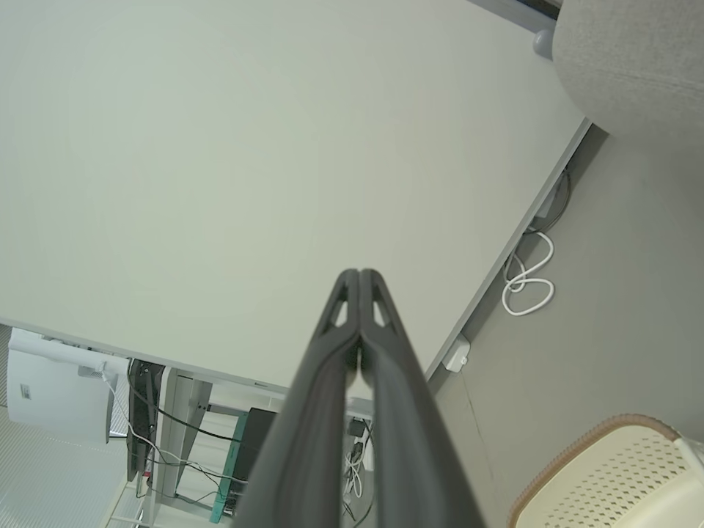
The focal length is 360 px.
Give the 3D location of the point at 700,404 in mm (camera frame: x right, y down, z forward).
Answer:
(430, 174, 411)

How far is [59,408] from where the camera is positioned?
1.281 meters

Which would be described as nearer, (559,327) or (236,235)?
(559,327)

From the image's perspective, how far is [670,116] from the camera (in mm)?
228

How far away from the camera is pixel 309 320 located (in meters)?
0.872

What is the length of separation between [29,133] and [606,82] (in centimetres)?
87.1

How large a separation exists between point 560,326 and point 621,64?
1.736 feet

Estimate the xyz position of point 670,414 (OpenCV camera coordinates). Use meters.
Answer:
(0.418, 0.198, 0.442)

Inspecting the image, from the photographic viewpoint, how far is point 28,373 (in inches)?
47.53

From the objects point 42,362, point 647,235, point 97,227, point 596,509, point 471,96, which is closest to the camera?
point 596,509

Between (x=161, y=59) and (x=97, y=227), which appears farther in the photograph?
(x=97, y=227)

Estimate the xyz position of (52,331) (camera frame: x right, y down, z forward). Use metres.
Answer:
(-0.733, 0.166, 0.873)

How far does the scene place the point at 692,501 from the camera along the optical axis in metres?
0.378

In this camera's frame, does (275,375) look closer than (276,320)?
No

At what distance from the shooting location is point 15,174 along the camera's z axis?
67.4cm

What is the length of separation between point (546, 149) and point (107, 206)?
0.868 metres

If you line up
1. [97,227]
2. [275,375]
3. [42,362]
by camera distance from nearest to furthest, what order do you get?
1. [97,227]
2. [275,375]
3. [42,362]

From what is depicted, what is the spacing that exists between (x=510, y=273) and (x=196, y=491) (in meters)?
1.809

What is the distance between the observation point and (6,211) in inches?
28.02

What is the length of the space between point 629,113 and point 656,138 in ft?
0.096

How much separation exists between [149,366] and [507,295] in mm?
1008

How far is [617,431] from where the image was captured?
36.5 cm

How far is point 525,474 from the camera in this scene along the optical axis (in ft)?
2.112
